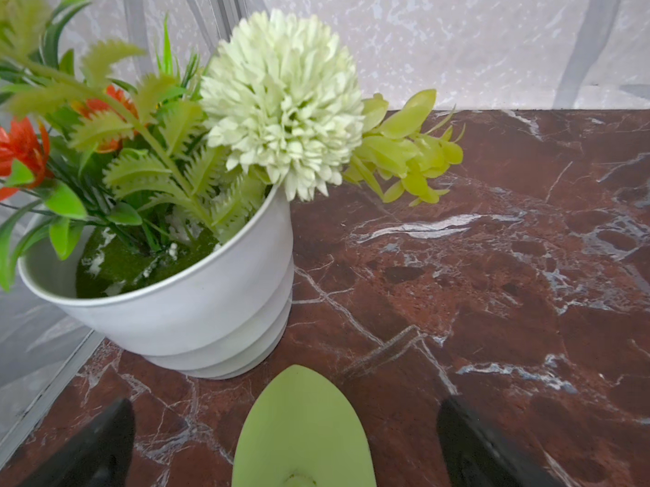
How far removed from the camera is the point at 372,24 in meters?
0.381

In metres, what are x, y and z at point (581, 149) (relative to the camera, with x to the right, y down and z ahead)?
(0.226, -0.079, 0.308)

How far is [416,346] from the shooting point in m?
0.202

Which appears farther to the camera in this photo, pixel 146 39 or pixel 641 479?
pixel 146 39

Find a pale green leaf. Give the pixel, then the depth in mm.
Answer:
(303, 446), 165 mm

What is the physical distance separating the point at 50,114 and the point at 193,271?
0.068 m

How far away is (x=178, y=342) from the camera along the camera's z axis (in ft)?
0.425

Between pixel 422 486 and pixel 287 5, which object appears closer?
pixel 422 486

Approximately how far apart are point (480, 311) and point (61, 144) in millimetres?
234

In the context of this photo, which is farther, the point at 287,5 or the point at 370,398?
the point at 287,5

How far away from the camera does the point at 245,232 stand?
114mm

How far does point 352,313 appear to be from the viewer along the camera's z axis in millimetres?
220

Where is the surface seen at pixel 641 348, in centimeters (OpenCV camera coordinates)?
(16.9, 5.3, 19.2)

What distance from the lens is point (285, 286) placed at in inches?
6.61

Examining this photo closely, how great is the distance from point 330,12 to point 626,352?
406 mm

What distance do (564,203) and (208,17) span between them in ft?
1.412

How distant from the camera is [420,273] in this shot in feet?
0.776

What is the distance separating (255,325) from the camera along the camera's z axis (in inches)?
6.20
